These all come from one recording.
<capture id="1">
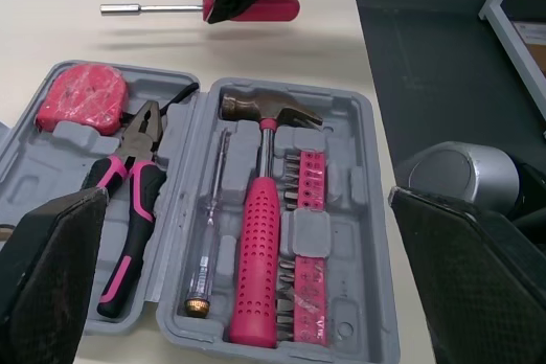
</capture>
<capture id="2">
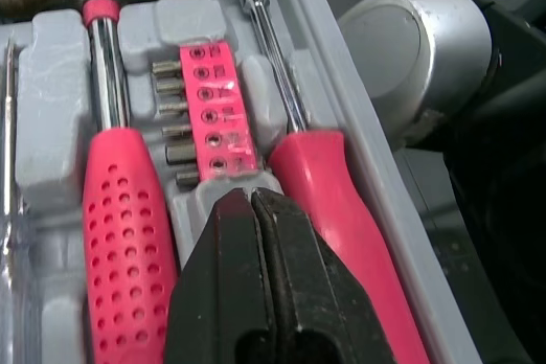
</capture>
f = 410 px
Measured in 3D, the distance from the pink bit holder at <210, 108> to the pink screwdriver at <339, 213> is 46 mm.
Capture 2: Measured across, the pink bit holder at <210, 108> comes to 16 mm.
